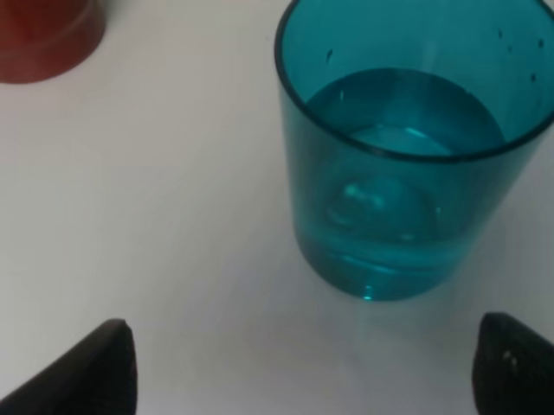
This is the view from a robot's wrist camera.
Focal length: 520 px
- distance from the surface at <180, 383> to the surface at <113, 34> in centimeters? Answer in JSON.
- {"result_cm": 17.6}
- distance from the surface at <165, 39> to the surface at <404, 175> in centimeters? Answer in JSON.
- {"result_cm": 18.2}
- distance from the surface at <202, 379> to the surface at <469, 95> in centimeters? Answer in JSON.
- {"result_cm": 12.7}
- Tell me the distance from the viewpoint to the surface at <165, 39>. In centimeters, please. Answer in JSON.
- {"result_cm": 25.9}
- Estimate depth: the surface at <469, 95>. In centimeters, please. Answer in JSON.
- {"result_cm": 17.0}
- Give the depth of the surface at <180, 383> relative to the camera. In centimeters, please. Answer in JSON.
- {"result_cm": 17.5}
